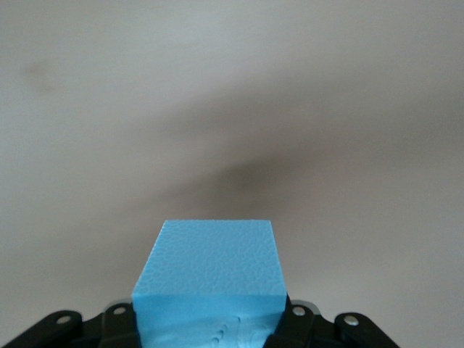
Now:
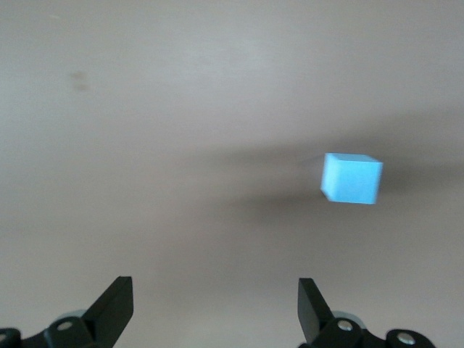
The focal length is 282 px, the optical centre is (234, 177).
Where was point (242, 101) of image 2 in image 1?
[305, 47]
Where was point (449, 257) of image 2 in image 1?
out of view
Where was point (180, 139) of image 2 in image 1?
[222, 133]
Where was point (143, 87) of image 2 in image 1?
[146, 68]
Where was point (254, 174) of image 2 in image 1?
[339, 154]
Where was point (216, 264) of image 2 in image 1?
[305, 284]
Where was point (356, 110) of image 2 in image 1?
out of view
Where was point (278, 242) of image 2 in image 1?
[386, 235]
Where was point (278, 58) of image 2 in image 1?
out of view
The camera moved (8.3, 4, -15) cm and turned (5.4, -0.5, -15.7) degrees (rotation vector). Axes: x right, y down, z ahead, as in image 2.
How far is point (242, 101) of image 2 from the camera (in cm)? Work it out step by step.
Match in image 1: (305, 47)
Lens distortion: small
With the camera's turn undone = (305, 47) rotated by (-5.4, 0.5, 15.7) degrees = (333, 101)
Parallax in x = 333 - 242 = 91 px
Pixels from centre = 333 - 234 = 99 px
Depth = (focal length * move right - pixels from centre * move ahead) / parallax = (282 * 8.3 - 99 * (-15)) / 91 = (2340.6 - (-1485)) / 91 = 3825.6 / 91 = 42.0 cm
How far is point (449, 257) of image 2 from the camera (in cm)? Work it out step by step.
Match in image 1: out of view, so can't triangulate
Depth: about 47.1 cm
